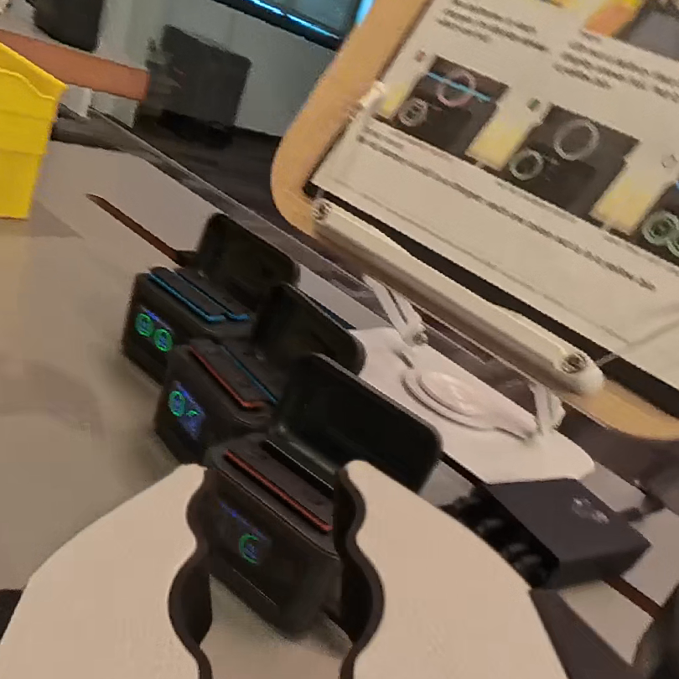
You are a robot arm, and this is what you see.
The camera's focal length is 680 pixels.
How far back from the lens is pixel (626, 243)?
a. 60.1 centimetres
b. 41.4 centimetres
b
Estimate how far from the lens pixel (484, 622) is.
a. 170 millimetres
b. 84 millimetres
b
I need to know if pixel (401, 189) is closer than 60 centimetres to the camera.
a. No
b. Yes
b
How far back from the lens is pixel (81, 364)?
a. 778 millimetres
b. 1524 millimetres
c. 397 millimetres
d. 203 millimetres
c
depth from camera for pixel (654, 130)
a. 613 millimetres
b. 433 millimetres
b
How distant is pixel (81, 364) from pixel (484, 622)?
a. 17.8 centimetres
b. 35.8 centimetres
b
